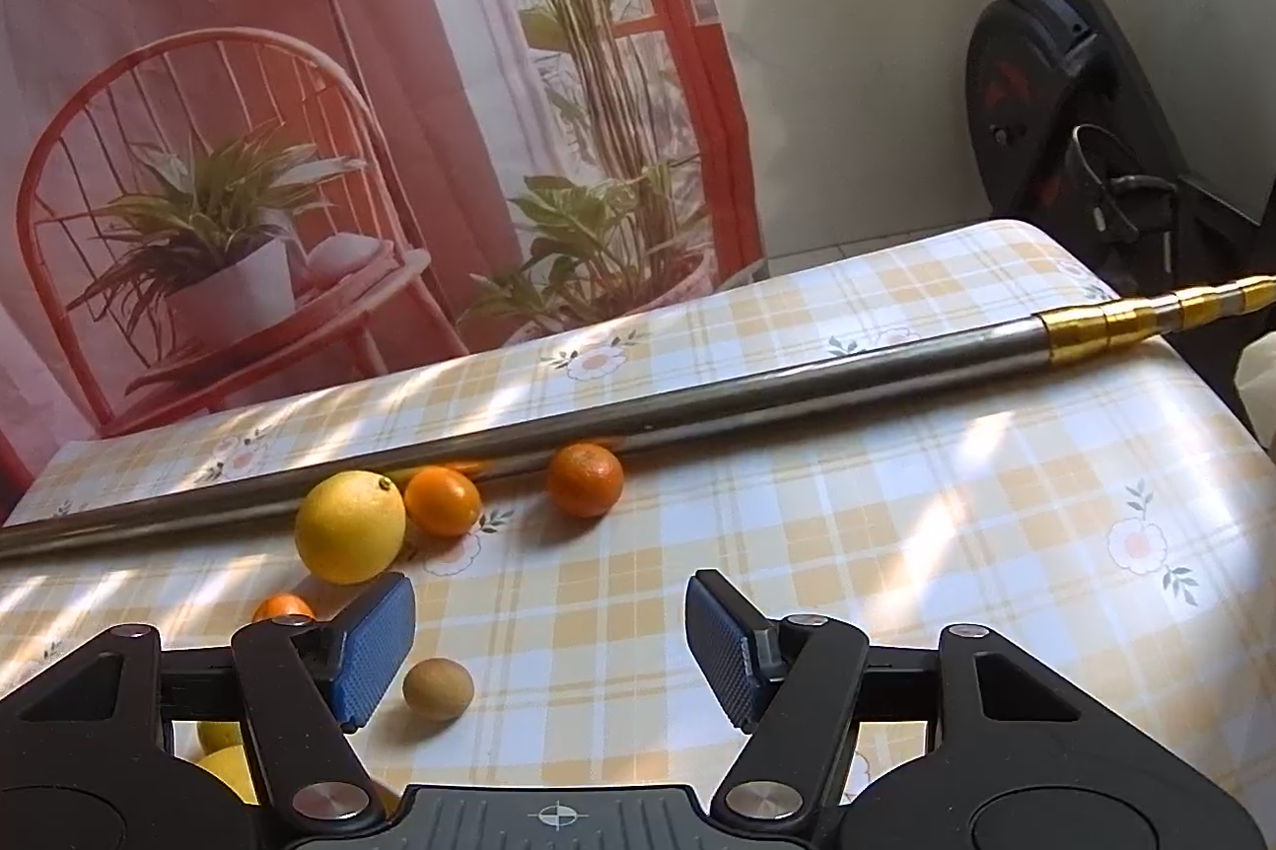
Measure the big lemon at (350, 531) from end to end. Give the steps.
Real span ≈ 5.6 cm
Opposite edges: (350, 471), (350, 584)
Apparent span = 584 - 471 = 113 px
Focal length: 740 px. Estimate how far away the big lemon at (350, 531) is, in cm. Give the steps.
Depth = focal length × real span / apparent span = 740 × 5.6 / 113 = 36.7 cm
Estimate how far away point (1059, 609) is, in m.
0.230
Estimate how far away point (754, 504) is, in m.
0.332
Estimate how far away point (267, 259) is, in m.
0.732
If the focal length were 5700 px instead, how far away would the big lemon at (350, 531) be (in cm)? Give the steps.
Depth = focal length × real span / apparent span = 5700 × 5.6 / 113 = 282.5 cm
